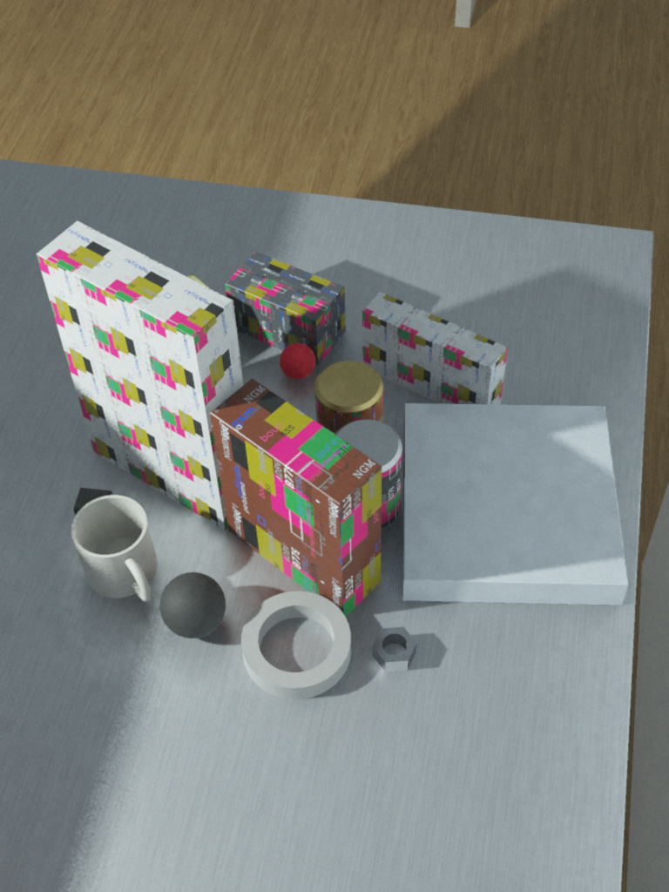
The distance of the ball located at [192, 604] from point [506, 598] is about 0.32 m.
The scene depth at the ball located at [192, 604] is 1.20 m.
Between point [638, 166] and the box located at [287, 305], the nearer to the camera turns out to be the box located at [287, 305].
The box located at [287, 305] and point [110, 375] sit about 0.27 m from each other.
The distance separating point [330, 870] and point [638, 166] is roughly 2.23 m.
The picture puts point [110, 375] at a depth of 1.24 m.
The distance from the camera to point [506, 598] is 1.26 m.
